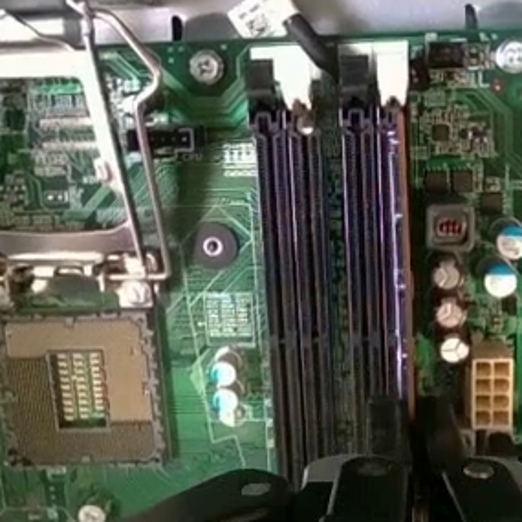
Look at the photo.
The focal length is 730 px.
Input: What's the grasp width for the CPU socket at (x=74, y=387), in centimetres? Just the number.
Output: 4.0
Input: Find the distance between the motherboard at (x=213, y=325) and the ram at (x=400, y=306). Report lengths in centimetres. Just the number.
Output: 4.8
